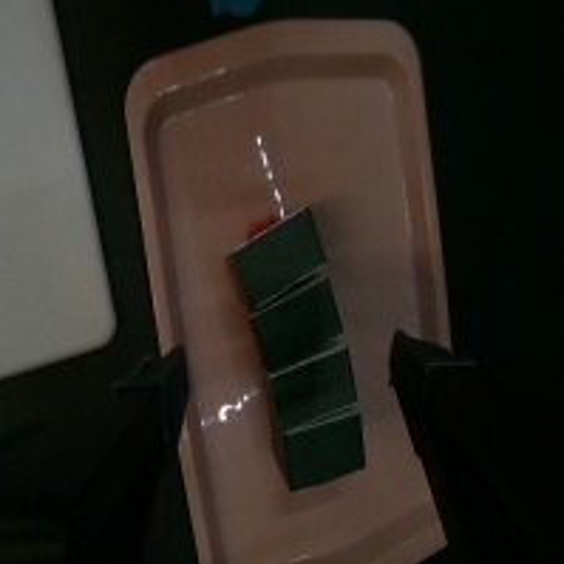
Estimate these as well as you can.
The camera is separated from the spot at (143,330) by 8.7 inches.
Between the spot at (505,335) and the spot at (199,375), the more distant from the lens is the spot at (505,335).
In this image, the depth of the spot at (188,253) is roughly 8.9 inches.
